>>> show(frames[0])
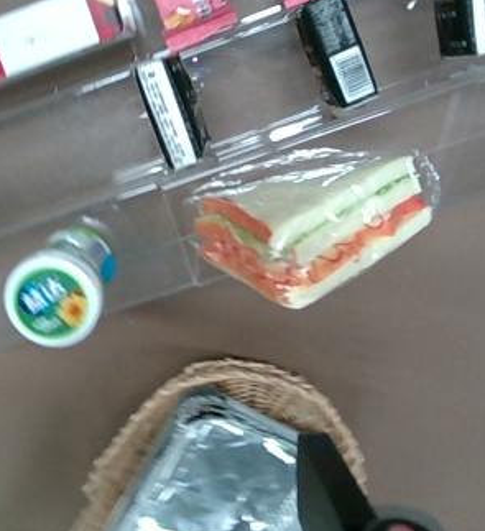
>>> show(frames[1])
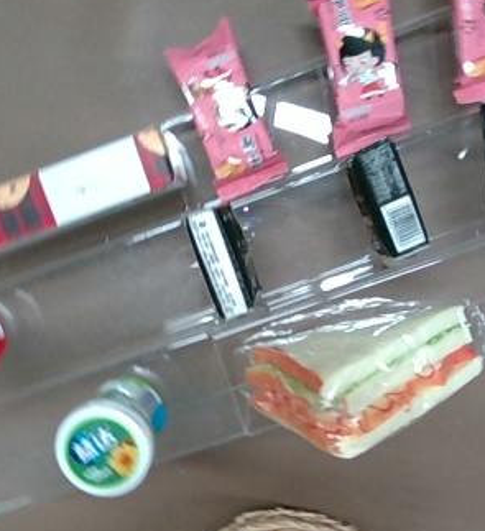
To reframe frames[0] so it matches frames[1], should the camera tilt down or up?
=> Up
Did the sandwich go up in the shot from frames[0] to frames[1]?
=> No
